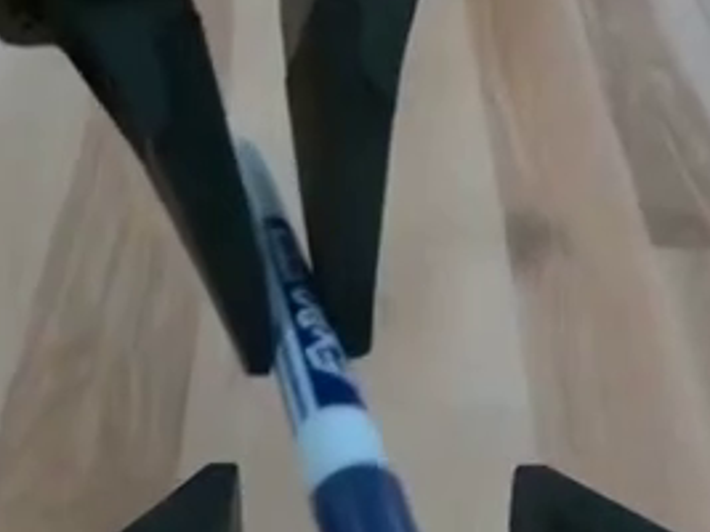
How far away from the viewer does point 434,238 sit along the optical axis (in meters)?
0.257

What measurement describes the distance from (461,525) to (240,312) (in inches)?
3.63

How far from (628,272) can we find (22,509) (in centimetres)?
17.5

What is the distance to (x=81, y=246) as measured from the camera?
24.5cm

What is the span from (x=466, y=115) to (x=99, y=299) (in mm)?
139

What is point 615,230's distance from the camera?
26.5 cm

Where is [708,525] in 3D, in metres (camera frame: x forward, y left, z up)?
(0.198, -0.081, -0.060)

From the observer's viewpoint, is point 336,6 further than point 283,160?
No

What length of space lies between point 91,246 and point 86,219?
12 millimetres

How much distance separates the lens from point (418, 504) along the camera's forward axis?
196 mm

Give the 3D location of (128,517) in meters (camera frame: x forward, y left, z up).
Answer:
(0.188, 0.051, -0.057)

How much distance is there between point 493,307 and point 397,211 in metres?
0.044

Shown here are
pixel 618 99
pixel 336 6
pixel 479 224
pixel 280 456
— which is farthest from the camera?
pixel 618 99

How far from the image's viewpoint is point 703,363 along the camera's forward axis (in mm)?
231

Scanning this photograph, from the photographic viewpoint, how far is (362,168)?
0.133 metres

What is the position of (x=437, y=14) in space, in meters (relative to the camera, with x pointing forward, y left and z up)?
(0.341, -0.030, 0.095)

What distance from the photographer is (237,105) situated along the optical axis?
0.295 m

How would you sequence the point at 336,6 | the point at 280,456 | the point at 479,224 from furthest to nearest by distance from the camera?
the point at 479,224 > the point at 280,456 > the point at 336,6

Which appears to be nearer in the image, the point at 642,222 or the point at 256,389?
the point at 256,389

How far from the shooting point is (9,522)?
0.185 m

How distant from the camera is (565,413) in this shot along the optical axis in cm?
21.7

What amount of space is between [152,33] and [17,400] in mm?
124
